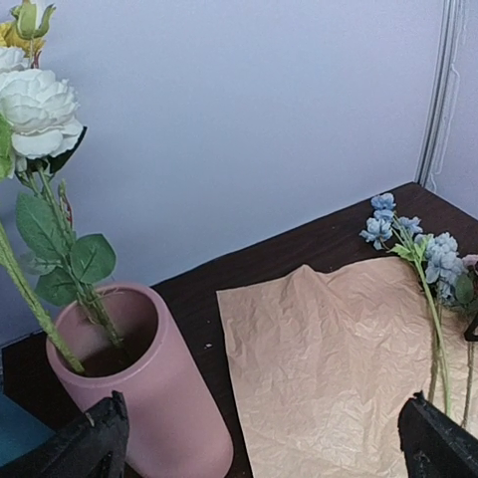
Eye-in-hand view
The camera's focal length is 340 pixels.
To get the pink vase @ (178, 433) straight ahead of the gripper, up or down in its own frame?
down
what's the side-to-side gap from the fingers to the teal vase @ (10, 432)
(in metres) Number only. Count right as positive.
-0.232
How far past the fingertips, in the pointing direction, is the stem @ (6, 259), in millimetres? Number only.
69
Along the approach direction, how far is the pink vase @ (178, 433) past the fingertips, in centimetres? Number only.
7.9
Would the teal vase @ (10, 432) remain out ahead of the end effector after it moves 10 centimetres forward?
No
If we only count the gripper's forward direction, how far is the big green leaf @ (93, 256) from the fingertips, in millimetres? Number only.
114
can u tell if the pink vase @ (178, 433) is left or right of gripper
left
